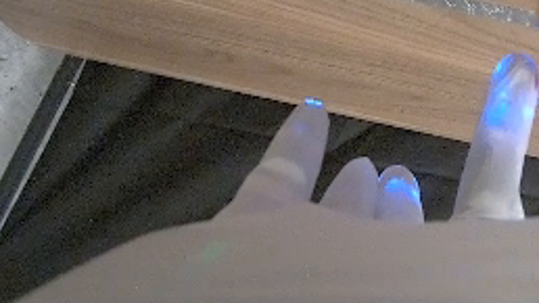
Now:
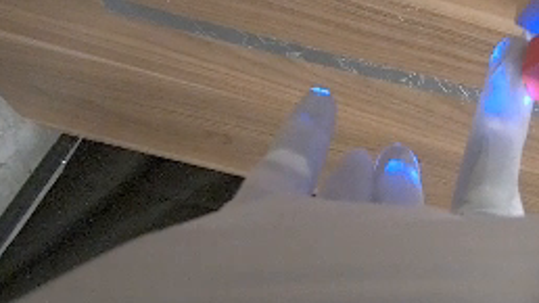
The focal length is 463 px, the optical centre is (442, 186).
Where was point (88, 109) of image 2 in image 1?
[86, 30]
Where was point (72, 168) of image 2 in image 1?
[82, 88]
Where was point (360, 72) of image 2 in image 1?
out of view
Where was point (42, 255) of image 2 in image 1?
[67, 177]
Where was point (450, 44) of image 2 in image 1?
out of view
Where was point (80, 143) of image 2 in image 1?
[85, 63]
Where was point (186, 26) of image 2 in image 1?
out of view
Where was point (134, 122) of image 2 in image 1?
[135, 41]
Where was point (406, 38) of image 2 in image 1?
out of view
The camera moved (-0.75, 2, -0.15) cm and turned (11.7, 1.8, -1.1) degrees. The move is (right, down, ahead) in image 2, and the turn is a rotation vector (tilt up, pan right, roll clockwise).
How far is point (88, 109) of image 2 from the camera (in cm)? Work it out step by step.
Match in image 1: (86, 30)
Lens distortion: small, but non-square pixels can throw off triangulation
Depth by eye ≈ 54.8 cm
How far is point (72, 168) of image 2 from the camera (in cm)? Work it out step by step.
Match in image 1: (82, 88)
Lens distortion: small, but non-square pixels can throw off triangulation
Depth by eye ≈ 60.5 cm
